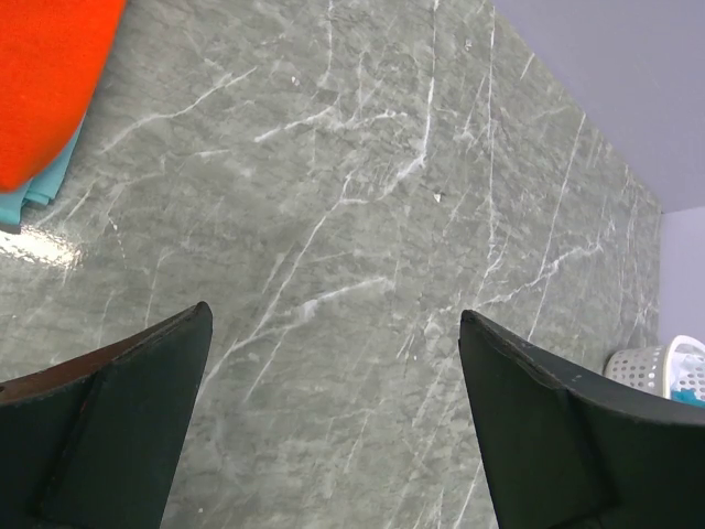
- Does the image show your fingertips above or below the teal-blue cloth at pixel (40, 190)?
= below
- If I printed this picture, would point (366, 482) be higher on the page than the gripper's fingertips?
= no
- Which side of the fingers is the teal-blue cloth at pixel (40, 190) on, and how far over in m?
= left 0.156
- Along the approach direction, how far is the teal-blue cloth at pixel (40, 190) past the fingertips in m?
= 0.088
